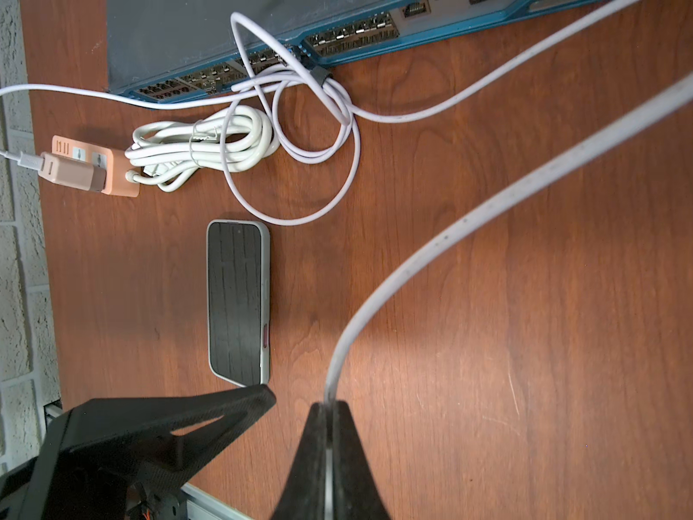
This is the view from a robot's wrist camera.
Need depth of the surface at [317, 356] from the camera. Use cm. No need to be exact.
25

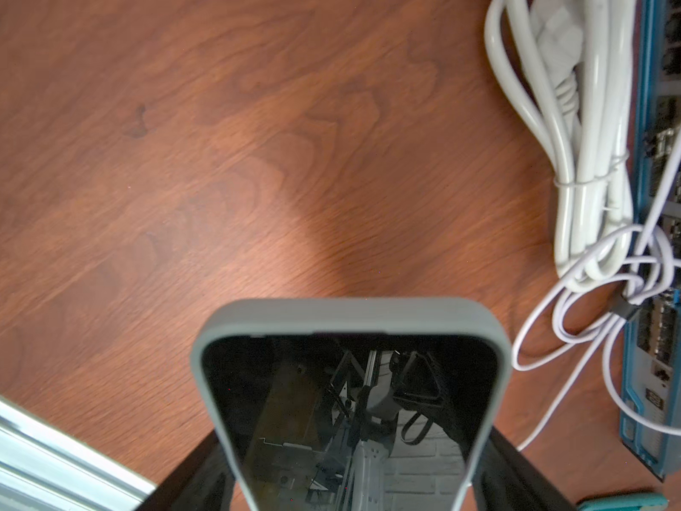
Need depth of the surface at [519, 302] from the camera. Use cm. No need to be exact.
21

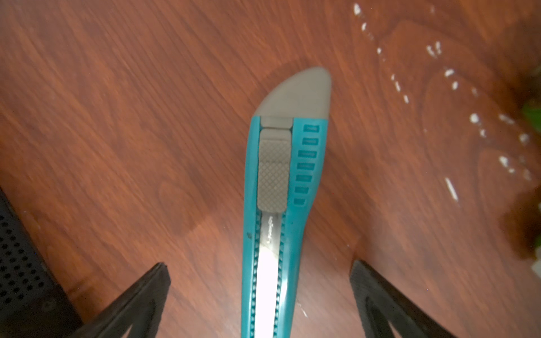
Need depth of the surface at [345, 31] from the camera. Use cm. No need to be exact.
8

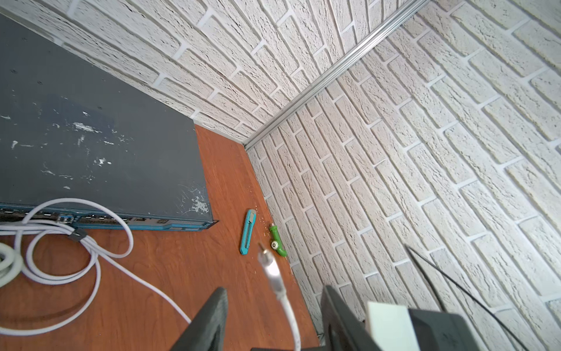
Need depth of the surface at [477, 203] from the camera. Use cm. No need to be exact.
49

